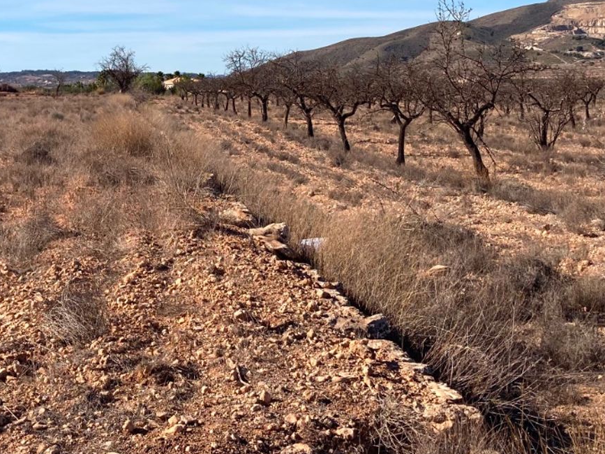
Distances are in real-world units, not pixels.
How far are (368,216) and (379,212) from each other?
140cm

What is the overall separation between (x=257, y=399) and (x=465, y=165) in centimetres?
1863

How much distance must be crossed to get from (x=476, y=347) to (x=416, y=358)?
0.53 m

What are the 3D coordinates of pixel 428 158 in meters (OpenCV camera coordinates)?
(4.23, -2.47, 24.53)

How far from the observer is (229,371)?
5.10m

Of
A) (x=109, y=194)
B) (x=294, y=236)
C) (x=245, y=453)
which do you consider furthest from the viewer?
(x=109, y=194)

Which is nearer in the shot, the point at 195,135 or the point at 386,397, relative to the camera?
the point at 386,397

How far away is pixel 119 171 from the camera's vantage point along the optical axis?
1211cm

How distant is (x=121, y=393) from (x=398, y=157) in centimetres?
1865

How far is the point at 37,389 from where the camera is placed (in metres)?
4.79

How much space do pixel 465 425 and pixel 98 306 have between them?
323cm

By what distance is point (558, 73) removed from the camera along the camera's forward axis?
36.1 meters

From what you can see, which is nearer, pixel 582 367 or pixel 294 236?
pixel 582 367

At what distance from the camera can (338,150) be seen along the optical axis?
24.8m

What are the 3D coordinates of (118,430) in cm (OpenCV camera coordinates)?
(-113, 122, 425)

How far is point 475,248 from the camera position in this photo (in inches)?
415

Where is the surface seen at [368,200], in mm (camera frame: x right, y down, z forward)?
(1307, -597, 14733)

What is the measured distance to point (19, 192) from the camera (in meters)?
11.4

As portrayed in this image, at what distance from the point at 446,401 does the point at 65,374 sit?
2.63m

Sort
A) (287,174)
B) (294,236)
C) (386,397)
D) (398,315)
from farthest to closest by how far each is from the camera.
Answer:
(287,174) > (294,236) > (398,315) > (386,397)

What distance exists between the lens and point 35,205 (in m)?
10.2

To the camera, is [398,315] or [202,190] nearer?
[398,315]

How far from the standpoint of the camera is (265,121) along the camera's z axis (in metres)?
39.3
